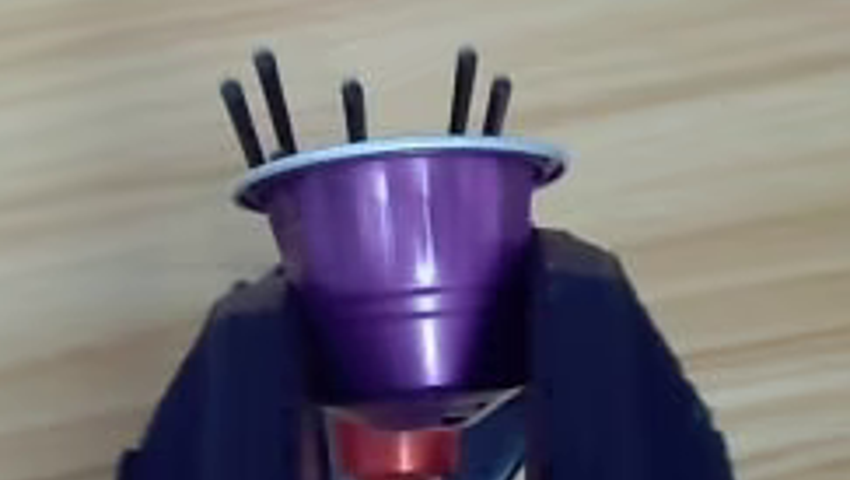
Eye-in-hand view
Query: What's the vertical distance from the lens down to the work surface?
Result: About 359 mm.
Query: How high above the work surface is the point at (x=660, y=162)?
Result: About 0 mm.
